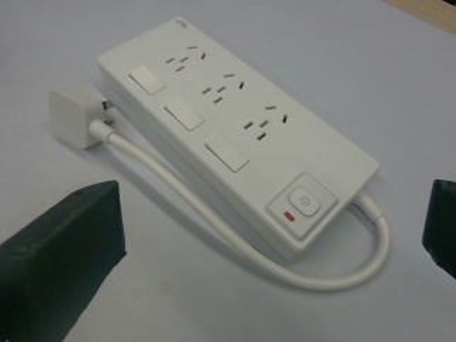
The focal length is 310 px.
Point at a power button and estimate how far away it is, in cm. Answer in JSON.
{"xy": [305, 203], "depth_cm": 18.4}
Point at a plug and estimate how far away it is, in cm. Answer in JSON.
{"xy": [76, 109], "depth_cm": 20.4}
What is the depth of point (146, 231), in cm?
19.8
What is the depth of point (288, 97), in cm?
22.9
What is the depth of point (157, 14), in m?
0.313
